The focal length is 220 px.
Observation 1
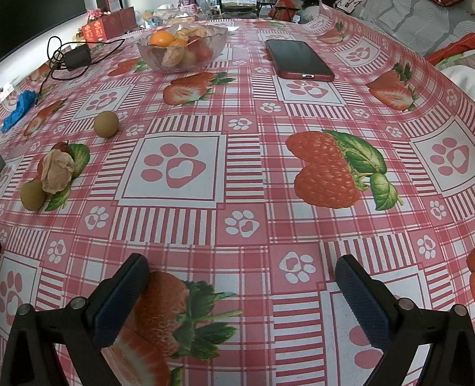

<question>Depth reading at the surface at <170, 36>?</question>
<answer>0.253 m</answer>
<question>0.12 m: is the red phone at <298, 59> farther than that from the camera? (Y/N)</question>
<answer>Y</answer>
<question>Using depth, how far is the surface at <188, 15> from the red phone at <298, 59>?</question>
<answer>0.787 m</answer>
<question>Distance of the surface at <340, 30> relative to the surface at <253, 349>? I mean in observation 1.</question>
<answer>0.533 m</answer>
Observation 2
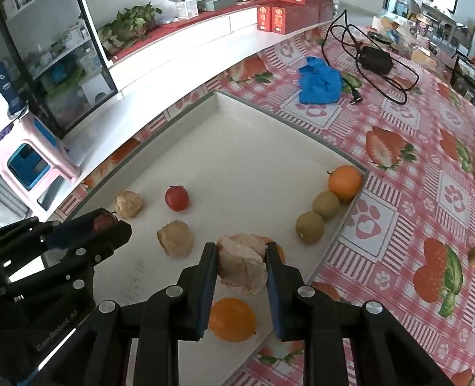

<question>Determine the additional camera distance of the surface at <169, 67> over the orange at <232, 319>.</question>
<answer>1.294 m</answer>
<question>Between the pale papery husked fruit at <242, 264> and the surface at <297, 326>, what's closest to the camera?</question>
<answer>the surface at <297, 326></answer>
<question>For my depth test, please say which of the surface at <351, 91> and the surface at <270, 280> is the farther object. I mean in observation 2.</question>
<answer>the surface at <351, 91></answer>
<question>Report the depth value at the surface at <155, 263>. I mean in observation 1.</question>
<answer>0.113 m</answer>
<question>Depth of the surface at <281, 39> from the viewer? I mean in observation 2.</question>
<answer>1.677 m</answer>
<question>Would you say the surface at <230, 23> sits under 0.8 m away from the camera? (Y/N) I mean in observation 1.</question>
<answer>Y</answer>
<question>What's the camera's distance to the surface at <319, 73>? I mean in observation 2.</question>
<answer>0.318 m</answer>
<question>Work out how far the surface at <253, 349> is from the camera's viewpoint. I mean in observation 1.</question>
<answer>0.087 m</answer>
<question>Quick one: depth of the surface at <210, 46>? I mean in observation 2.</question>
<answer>1.581 m</answer>
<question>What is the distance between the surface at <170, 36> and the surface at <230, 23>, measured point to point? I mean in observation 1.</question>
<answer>0.302 m</answer>
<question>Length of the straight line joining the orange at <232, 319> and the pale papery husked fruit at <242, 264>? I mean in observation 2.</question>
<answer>0.064 m</answer>
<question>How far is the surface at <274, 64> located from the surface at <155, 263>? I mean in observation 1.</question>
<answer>0.270 m</answer>
